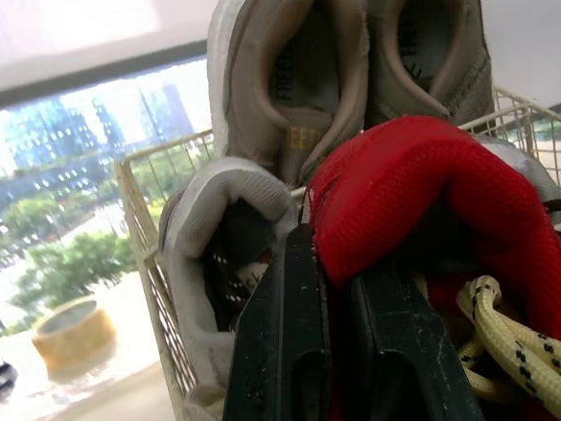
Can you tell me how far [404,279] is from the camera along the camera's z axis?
6.7 centimetres

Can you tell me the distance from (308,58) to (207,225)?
0.346ft

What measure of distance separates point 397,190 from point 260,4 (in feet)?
0.47

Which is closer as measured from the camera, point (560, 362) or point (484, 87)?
point (560, 362)

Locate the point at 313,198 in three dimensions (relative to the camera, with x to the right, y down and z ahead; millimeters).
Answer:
(9, -3, 99)

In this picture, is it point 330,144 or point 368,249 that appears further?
point 330,144

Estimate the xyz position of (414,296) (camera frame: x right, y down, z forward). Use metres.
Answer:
(0.023, 0.015, 0.064)

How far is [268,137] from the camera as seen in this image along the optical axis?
0.17m

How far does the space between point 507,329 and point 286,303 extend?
0.04 m

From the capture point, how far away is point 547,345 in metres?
0.06

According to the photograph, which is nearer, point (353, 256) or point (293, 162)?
point (353, 256)

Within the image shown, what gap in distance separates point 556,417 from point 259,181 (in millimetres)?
86

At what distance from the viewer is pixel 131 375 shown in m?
0.38

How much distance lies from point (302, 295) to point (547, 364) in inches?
1.68

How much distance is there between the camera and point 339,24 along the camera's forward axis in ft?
0.54

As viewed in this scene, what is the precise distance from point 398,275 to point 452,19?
0.566 ft

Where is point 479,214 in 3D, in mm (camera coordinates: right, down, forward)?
(37, 1, 69)

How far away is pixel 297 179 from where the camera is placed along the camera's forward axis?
0.18 meters

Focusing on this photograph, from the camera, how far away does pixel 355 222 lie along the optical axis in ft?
0.21

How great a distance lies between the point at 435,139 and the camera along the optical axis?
0.07 m

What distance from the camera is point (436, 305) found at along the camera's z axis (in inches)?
3.18
